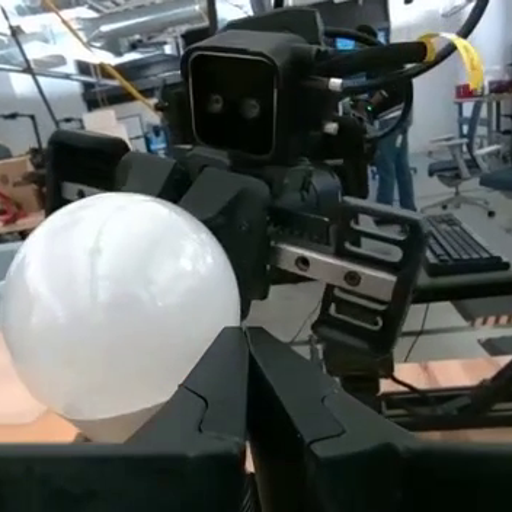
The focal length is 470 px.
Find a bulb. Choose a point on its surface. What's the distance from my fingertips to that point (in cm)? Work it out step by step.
Where the fingertips would meet: pixel (251, 349), depth ≈ 11.0 cm
Bulb: pixel (120, 314), depth ≈ 12.3 cm
Ahead = object depth - fingertip depth = 12.3 - 11.0 = 1.3 cm
Right of the fingertips ≈ -3.3 cm
Down from the fingertips ≈ -0.7 cm
Total distance = √(ahead² + right² + down²) = √(1.3² + (-3.3)² + (-0.7)²) = 3.6 cm
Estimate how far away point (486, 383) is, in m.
0.632
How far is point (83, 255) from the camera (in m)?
0.128
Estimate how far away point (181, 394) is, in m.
0.070
